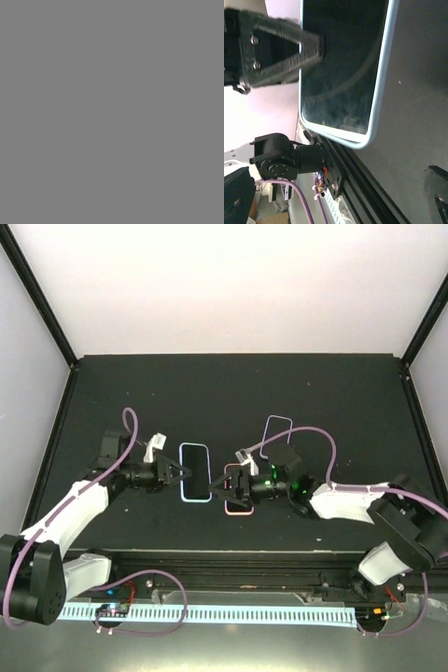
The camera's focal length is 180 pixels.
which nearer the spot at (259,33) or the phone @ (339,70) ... the phone @ (339,70)
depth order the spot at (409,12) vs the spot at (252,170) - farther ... the spot at (252,170)
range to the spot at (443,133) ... 169 millimeters
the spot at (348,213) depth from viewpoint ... 317 millimeters
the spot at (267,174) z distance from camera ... 344 millimeters
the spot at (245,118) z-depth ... 648 millimeters
